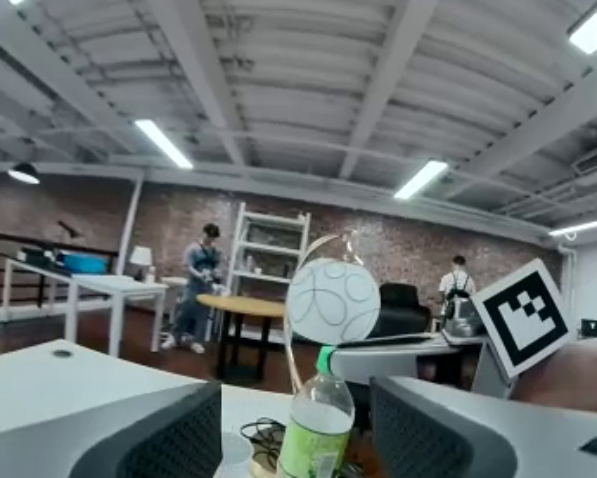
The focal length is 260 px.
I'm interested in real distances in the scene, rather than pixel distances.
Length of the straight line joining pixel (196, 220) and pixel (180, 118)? Around 1.79 metres
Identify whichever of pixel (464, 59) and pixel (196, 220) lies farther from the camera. Pixel (196, 220)
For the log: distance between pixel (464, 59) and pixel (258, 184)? Around 3.55 metres
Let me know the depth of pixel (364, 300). Around 0.32 metres
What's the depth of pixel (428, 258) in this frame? Around 4.49 metres
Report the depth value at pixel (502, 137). Around 2.59 metres
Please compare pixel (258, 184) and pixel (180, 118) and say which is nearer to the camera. Pixel (180, 118)
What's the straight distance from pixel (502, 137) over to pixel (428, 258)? Around 2.48 metres
